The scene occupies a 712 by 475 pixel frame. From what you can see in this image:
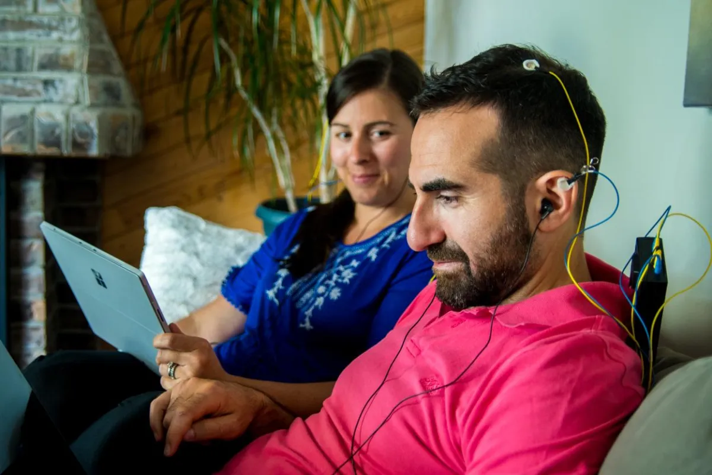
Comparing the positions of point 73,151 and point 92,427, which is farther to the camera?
point 73,151

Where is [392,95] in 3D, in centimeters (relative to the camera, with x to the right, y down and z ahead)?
(8, -30, 146)

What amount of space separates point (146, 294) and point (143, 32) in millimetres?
1769

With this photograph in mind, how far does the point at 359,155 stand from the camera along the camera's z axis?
1454 millimetres

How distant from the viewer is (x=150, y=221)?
79.7 inches

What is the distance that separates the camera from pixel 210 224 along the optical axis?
6.72ft

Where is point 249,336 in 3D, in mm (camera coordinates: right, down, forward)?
(-233, 216, 1493)

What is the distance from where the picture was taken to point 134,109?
2.44 metres

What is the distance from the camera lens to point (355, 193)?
1478mm

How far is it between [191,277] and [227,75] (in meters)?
1.01

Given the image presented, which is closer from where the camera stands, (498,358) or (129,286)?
(498,358)

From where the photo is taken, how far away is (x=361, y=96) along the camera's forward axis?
4.80ft

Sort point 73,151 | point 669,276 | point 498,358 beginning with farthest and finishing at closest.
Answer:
point 73,151 > point 669,276 > point 498,358

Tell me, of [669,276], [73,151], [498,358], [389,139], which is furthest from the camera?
[73,151]

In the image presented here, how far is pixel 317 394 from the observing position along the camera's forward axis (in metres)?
1.23

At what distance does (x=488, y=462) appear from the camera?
0.72m

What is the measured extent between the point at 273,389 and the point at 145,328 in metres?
0.25

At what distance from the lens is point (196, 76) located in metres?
2.58

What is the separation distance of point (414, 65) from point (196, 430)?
0.89m

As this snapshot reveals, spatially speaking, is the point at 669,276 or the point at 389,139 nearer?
the point at 669,276

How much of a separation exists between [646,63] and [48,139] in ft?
6.11

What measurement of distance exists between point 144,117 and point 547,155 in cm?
206

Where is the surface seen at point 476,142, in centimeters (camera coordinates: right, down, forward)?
(15, -12, 87)
